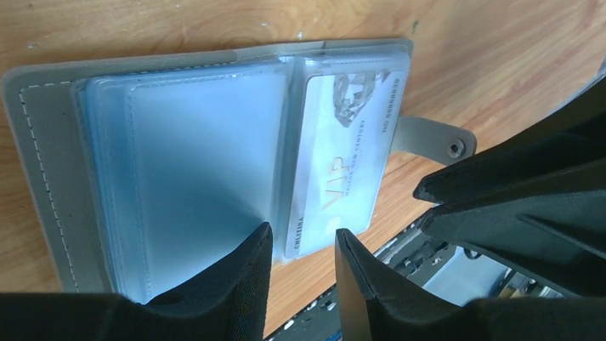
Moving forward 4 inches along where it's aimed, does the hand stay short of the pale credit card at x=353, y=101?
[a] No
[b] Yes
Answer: a
